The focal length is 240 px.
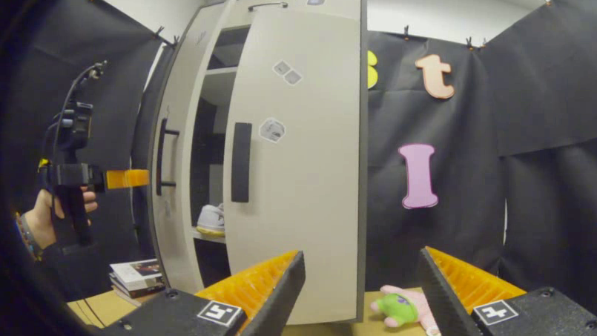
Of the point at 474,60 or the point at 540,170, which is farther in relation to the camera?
the point at 474,60

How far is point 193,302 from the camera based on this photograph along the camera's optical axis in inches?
3.10

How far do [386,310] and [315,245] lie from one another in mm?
456

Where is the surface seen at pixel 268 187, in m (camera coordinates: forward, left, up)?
(0.454, 0.059, -0.042)

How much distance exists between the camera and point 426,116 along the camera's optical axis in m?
0.982

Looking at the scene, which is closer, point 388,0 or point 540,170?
point 540,170

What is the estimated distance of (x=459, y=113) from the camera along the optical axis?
0.923 metres

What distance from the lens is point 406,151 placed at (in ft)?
3.240

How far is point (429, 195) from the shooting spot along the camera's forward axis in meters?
0.926

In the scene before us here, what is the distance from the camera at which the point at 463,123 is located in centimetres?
92.7

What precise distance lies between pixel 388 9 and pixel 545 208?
1.584 metres

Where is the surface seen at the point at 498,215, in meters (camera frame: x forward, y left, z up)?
(0.831, -0.955, -0.285)

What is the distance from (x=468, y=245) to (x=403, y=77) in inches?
40.36

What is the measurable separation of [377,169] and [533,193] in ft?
2.477

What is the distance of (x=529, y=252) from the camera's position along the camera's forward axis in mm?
621

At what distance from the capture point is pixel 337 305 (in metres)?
0.466

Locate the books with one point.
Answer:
(136, 277)

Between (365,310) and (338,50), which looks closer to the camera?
(338,50)
